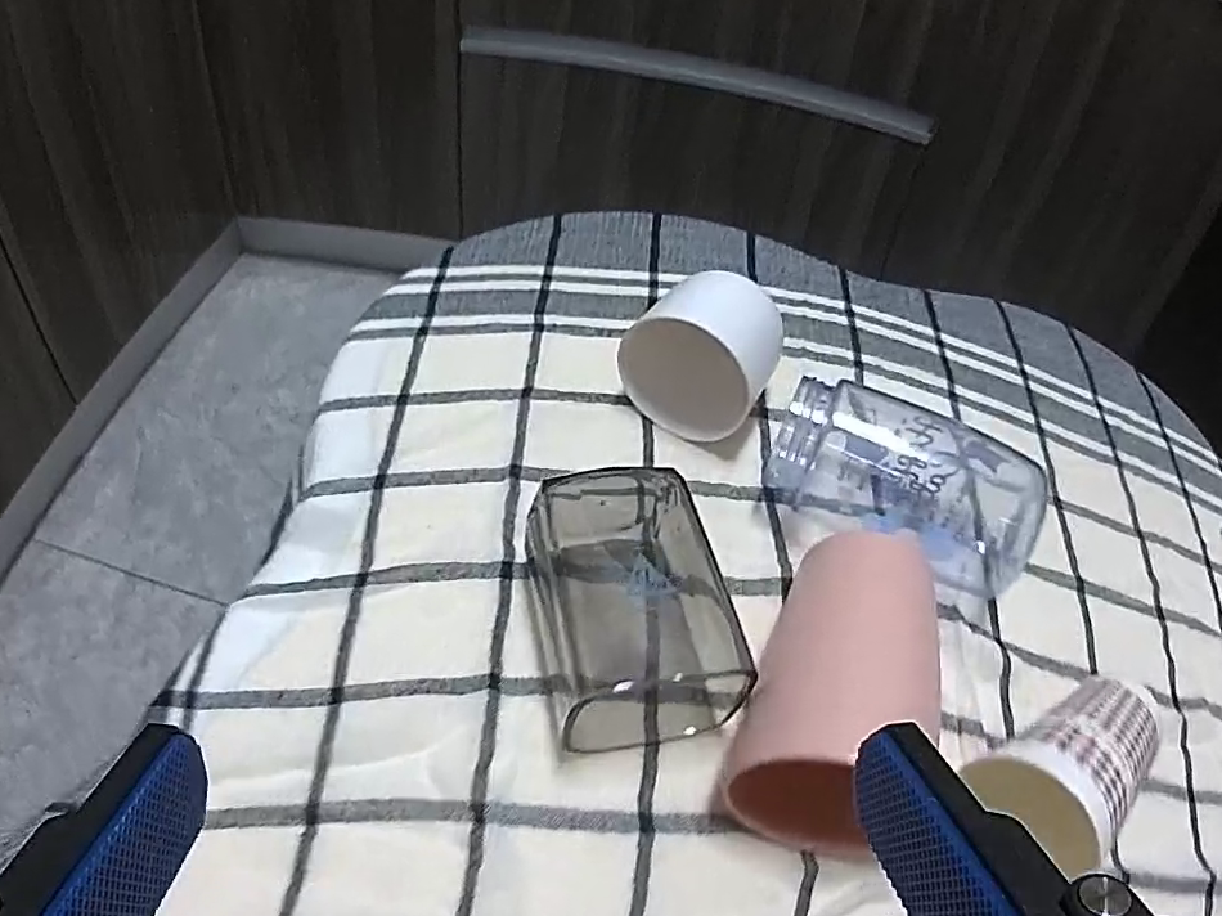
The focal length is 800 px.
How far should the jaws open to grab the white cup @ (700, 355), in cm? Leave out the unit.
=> 8.4
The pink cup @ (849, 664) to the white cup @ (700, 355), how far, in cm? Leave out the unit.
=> 16.1
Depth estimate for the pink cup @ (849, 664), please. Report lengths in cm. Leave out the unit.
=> 24.3
